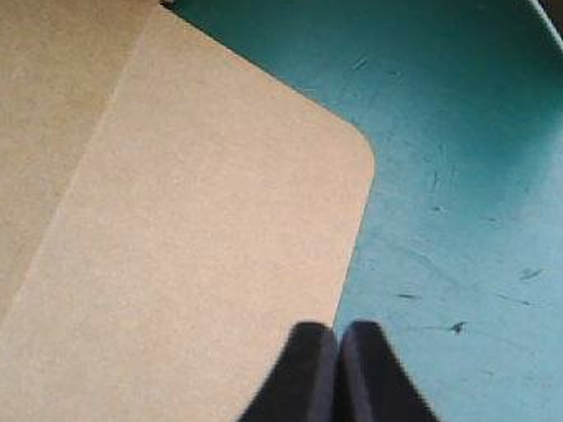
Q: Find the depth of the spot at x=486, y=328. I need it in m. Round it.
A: 0.26 m, roughly.
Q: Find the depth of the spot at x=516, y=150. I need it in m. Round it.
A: 0.29 m, roughly.
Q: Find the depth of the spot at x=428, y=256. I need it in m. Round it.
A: 0.27 m, roughly.
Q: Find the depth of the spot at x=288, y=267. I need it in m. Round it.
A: 0.27 m, roughly.
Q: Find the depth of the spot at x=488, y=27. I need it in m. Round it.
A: 0.31 m, roughly.
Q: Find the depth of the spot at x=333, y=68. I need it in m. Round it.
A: 0.30 m, roughly.
